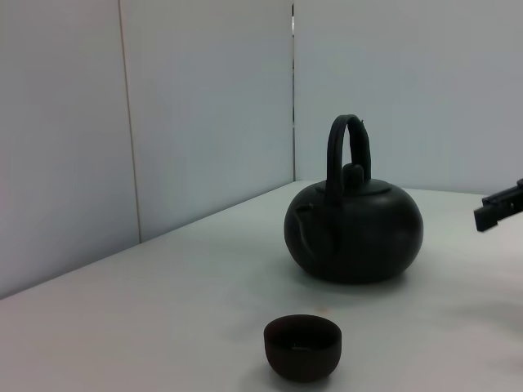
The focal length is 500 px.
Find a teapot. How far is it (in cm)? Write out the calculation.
Location: (355, 224)
Edges: (313, 184), (421, 242)
Size in the image = √((421 − 313)² + (242 − 184)²) = 123 px
Physical size ≈ 11.4 cm
Distance = focal length × physical size ÷ size in the image = 500 × 11.4 ÷ 123 = 46.3 cm
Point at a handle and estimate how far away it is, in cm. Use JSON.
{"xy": [360, 150], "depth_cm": 51.0}
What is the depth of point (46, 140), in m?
0.505
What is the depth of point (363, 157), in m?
0.511
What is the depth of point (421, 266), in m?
0.512
